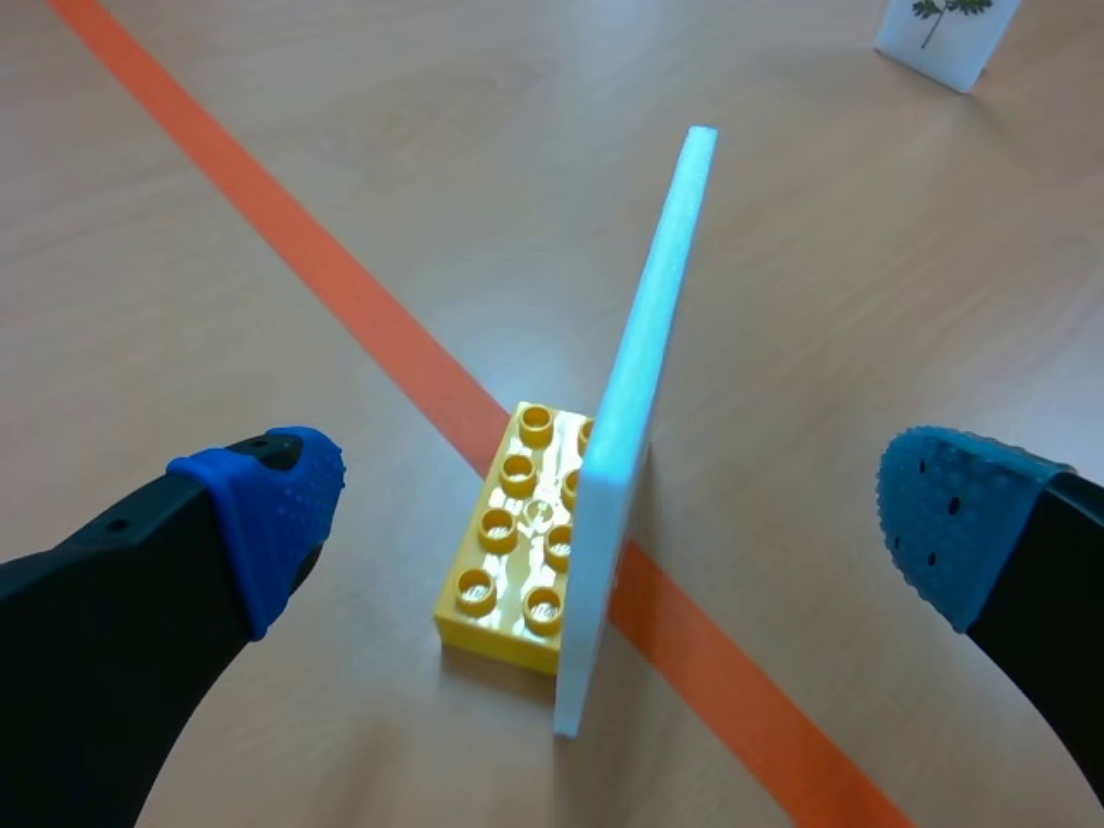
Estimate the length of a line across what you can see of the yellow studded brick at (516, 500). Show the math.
Actual size ~ 6.5 cm
Edges: (493, 659), (530, 405)
Apparent size = sqrt((530 - 493)**2 + (659 - 405)**2) = 257 px
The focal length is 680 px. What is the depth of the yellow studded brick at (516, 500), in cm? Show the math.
Depth = focal length * actual size / apparent size = 680 * 6.5 / 257 = 17.2 cm
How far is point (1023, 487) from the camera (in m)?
0.082
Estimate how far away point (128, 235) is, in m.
0.234
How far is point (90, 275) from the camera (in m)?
0.223
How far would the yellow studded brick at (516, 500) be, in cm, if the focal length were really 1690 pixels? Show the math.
Depth = focal length * actual size / apparent size = 1690 * 6.5 / 257 = 42.7 cm
